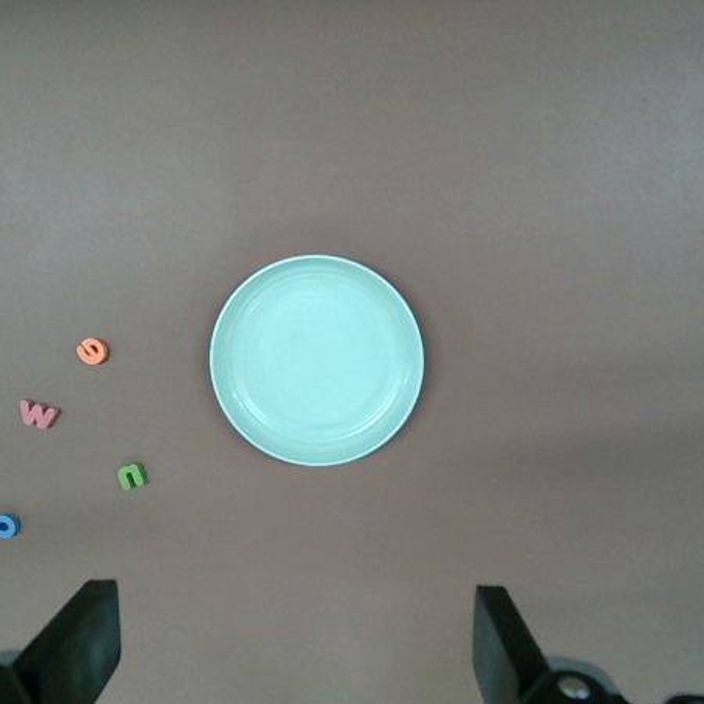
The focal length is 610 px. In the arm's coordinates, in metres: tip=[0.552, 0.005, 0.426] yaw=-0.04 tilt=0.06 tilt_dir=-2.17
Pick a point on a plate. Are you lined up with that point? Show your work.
Plate: at (315, 351)
Where the gripper would land: (341, 365)
Gap right in the image ≈ -0.025 m
Gap up in the image ≈ 0.014 m
Image right, in the arm's axes = (cos(yaw), sin(yaw)) = (cos(-0.04), sin(-0.04)) = (0.999, -0.040)
Image up, in the arm's axes = (-sin(yaw), cos(yaw)) = (0.040, 0.999)
Move = gap right × image right + gap up × image up = -0.025 × (0.999, -0.040) + 0.014 × (0.040, 0.999) = (-0.024, 0.015) m
Target = tip + move = (0.552, 0.005) + (-0.024, 0.015) = (0.528, 0.020) m
Distance to move = √((-0.024)² + 0.015²) = 0.028 m
Lined up (within 0.02 m)? 0.028 ≥ 0.02, so no
